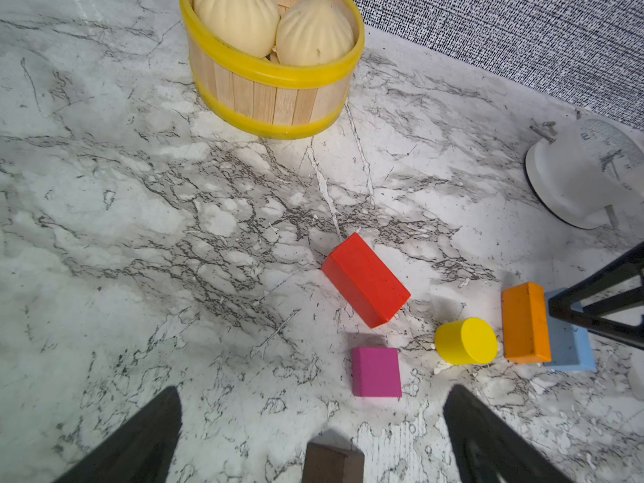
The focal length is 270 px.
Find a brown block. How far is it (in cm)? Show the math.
Position in the image: (331, 460)
Edges: (304, 462), (363, 466)
Size in the image = sqrt((363 - 304)^2 + (466 - 462)^2) = 59 px
Real size ≈ 3.6 cm
Depth = focal length * real size / size in the image = 270 * 3.6 / 59 = 16.5 cm
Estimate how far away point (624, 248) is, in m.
0.313
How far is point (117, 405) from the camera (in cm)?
15.9
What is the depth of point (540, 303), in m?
0.220
